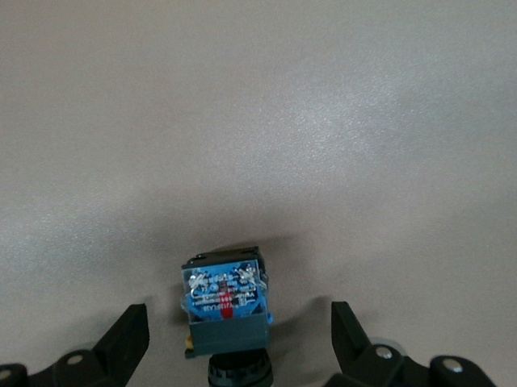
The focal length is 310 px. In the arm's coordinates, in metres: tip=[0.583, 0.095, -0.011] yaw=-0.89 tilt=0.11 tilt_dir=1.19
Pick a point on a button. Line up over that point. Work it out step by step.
Button: pixel (224, 302)
Spot straight below the gripper: (239, 308)
Gap right in the image ≈ -0.002 m
Gap up in the image ≈ 0.018 m
Image right, in the arm's axes = (cos(yaw), sin(yaw)) = (cos(-0.89), sin(-0.89)) = (0.629, -0.777)
Image up, in the arm's axes = (-sin(yaw), cos(yaw)) = (0.777, 0.629)
Move = gap right × image right + gap up × image up = -0.002 × (0.629, -0.777) + 0.018 × (0.777, 0.629) = (0.013, 0.013) m
Target = tip + move = (0.583, 0.095) + (0.013, 0.013) = (0.596, 0.108) m
Length of the move = √(0.013² + 0.013²) = 0.018 m
Lined up before the move (within 0.02 m)? 0.018 < 0.02, so yes
